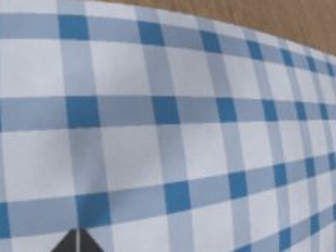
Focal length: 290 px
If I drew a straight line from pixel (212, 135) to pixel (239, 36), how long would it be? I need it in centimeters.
roughly 9.7 centimetres

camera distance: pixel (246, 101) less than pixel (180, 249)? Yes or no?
no

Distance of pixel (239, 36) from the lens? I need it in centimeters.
roughly 24.0 centimetres

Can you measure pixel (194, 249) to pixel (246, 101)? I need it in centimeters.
roughly 11.6 centimetres

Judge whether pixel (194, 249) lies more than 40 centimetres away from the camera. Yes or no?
no

